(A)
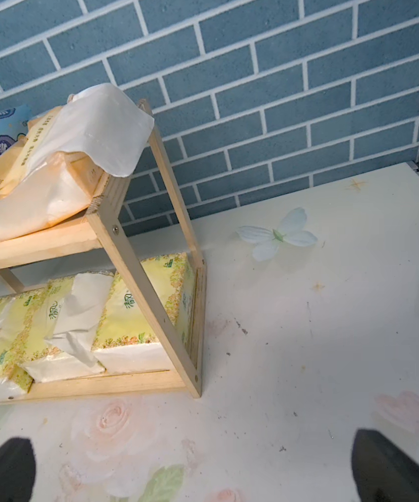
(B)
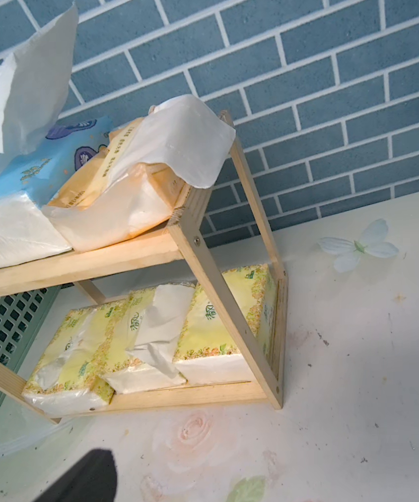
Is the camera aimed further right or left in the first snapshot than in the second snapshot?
Right
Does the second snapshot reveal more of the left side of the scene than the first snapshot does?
Yes
